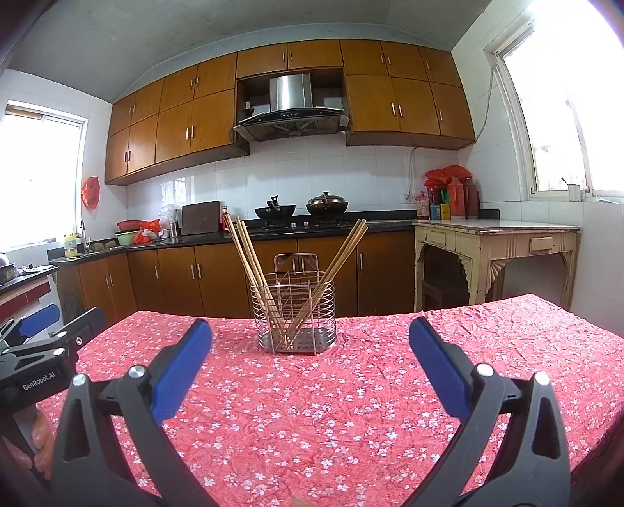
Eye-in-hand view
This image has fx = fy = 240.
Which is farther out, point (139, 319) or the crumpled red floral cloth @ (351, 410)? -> point (139, 319)
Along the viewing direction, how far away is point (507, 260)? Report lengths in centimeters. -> 69.1 centimeters
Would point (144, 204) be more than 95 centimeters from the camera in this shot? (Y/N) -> Y
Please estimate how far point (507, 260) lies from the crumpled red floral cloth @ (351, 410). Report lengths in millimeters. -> 843 millimeters
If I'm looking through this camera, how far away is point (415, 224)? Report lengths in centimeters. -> 139.2 centimeters
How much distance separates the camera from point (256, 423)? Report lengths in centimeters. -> 23.3 centimeters
